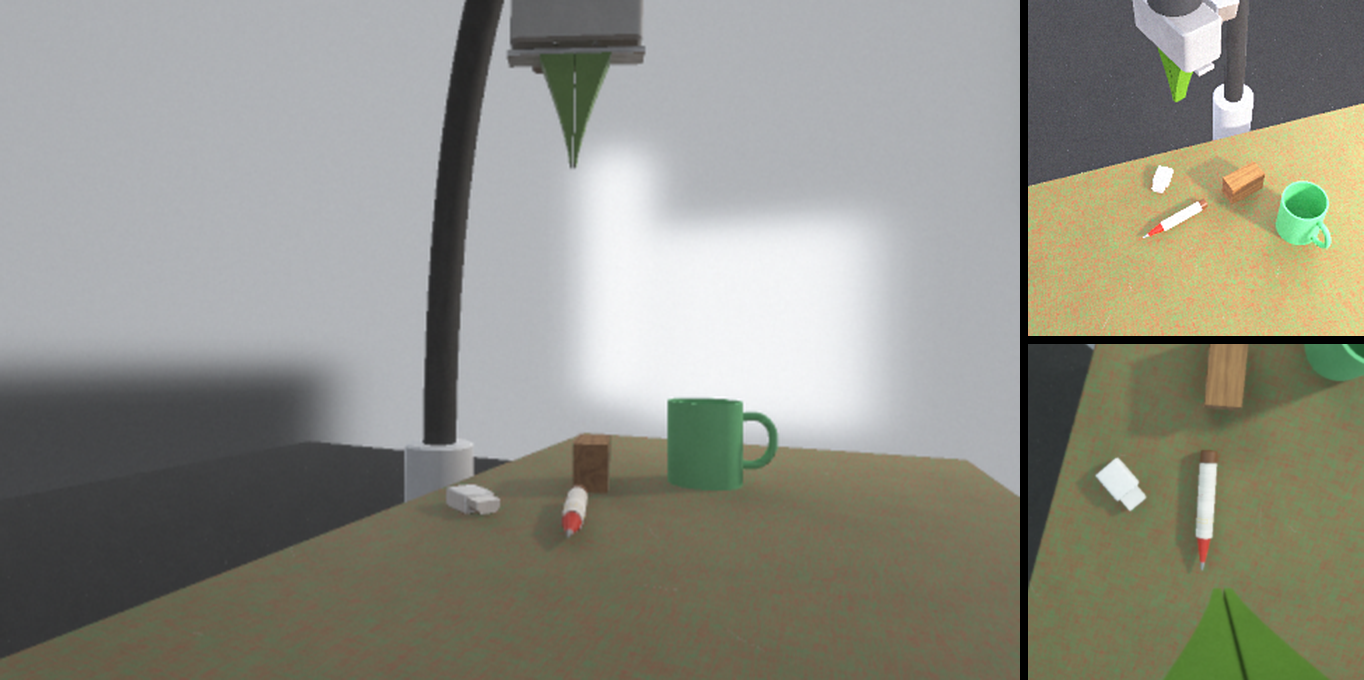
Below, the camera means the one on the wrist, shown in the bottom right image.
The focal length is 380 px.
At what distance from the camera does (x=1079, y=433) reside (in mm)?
417

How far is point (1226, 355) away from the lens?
0.35 m

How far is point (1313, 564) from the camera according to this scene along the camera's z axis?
44.9 cm

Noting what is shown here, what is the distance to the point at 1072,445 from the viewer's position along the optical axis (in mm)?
419

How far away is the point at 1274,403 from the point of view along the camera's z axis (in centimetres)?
41.2

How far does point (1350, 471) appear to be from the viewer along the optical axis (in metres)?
0.43

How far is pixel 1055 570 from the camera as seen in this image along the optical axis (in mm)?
449
